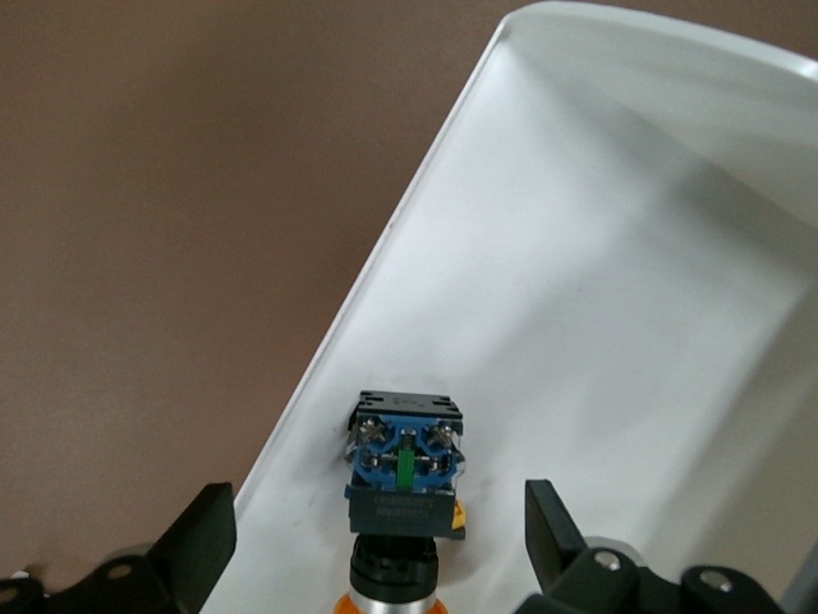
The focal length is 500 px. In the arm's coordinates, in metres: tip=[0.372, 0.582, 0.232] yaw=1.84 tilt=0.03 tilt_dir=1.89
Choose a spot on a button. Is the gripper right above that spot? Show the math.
Button: at (403, 494)
Spot straight below the gripper: (379, 489)
Error right in the picture ≈ 0.007 m
Error up in the picture ≈ 0.003 m
Picture right, in the arm's axes = (cos(yaw), sin(yaw)) = (cos(1.84), sin(1.84)) = (-0.266, 0.964)
Picture up, in the arm's axes = (-sin(yaw), cos(yaw)) = (-0.964, -0.266)
Move = error right × picture right + error up × picture up = 0.007 × (-0.266, 0.964) + 0.003 × (-0.964, -0.266) = (-0.005, 0.006) m
Goal = tip + move = (0.372, 0.582) + (-0.005, 0.006) = (0.367, 0.588) m
Distance to move = √((-0.005)² + 0.006²) = 0.008 m
Lined up (within 0.02 m)? 0.008 < 0.02, so yes
